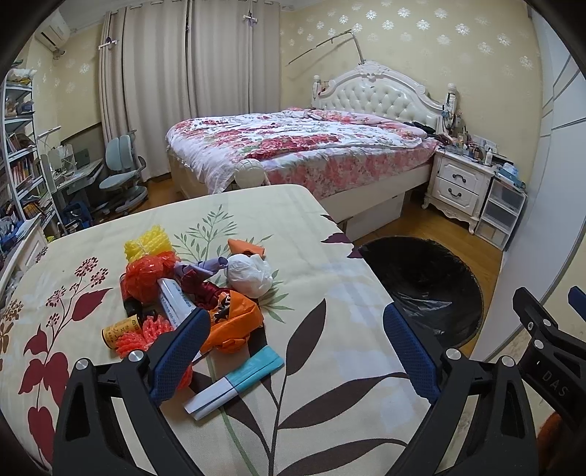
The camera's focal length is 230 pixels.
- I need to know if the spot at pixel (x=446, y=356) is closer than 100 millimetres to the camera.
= yes
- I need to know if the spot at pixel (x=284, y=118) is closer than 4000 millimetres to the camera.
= yes
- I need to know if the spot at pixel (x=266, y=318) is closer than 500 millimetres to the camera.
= yes
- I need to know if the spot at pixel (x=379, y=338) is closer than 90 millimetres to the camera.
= no
